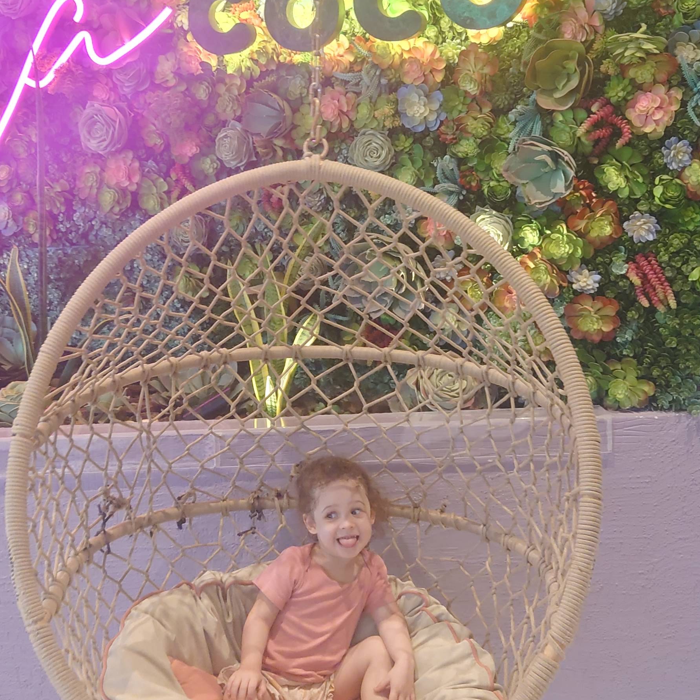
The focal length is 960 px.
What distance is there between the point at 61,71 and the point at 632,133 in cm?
142

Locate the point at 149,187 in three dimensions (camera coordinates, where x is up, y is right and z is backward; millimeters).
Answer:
(420, -516, -2438)

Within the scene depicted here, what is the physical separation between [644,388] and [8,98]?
1753 mm

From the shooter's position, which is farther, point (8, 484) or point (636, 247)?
point (636, 247)

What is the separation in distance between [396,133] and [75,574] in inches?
50.7

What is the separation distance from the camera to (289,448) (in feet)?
7.08

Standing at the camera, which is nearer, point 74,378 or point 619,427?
point 74,378

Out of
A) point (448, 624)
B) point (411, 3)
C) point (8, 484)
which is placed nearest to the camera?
point (8, 484)

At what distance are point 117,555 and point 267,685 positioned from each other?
1.30ft

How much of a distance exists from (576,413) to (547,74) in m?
0.95

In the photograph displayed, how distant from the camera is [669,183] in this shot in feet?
7.35

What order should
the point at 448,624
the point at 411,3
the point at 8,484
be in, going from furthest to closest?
the point at 411,3, the point at 448,624, the point at 8,484

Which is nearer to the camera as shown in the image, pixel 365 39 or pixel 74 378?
pixel 74 378

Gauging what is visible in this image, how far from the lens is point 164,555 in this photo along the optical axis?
7.03 feet

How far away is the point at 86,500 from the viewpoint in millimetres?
1818

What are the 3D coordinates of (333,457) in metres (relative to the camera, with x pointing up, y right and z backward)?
(-0.22, -0.04, -2.02)

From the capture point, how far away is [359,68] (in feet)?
7.67

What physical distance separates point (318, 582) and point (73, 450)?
61 centimetres

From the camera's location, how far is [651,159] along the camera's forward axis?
227 centimetres

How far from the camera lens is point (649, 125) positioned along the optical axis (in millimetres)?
2223

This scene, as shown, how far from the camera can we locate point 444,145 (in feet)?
7.80

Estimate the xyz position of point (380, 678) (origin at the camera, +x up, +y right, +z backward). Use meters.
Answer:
(-0.62, 0.06, -1.85)

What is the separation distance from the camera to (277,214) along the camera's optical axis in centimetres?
244
